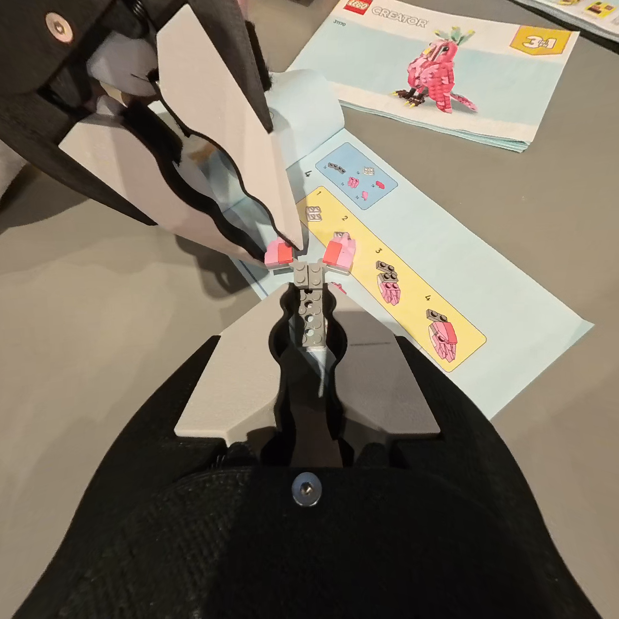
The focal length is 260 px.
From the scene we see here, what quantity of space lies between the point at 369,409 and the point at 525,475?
105 mm

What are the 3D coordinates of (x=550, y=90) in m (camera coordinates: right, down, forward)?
(0.169, -0.153, 0.182)

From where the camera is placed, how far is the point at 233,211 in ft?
0.605

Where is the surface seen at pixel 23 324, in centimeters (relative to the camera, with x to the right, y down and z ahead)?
(-19.6, 1.1, 17.8)

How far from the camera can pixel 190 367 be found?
0.082 m

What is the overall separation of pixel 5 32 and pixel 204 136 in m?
0.054

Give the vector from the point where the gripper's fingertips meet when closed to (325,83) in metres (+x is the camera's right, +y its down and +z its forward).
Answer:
(0.011, -0.140, 0.023)

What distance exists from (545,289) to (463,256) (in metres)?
0.044

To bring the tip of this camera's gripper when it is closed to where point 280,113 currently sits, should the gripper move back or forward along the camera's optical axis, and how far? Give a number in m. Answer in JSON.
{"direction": "forward", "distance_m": 0.020}

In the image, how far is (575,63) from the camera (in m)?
0.190

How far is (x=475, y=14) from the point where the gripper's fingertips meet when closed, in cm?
28.4

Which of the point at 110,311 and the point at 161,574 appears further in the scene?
the point at 110,311

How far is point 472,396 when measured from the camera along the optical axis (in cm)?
12.9

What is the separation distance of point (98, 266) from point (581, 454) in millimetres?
298

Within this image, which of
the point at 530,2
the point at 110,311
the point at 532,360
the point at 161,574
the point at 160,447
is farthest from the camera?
the point at 530,2

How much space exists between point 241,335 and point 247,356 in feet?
0.039

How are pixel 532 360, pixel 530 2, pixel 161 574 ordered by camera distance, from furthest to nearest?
pixel 530 2, pixel 532 360, pixel 161 574

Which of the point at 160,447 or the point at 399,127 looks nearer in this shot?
the point at 160,447

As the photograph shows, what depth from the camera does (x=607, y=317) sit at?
5.25 inches

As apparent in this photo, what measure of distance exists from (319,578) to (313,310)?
0.112 meters

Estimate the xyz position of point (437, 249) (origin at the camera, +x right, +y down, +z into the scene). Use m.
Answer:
(0.077, -0.036, 0.157)

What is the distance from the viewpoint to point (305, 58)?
0.224 m

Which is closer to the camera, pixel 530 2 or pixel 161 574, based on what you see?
pixel 161 574

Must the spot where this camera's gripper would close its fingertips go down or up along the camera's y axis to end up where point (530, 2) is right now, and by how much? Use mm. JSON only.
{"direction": "up", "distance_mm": 241}

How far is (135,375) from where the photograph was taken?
15.6 centimetres

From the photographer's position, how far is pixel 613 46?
0.630ft

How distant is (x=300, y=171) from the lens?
0.189m
